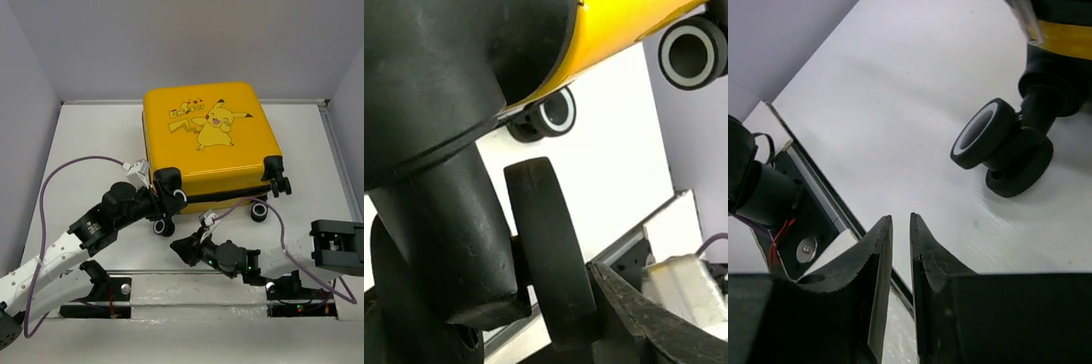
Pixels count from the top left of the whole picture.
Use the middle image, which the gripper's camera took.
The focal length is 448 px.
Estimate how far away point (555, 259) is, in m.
0.108
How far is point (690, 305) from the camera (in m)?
0.181
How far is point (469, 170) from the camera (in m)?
0.092
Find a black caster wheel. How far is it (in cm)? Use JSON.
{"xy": [549, 245], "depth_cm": 10.9}
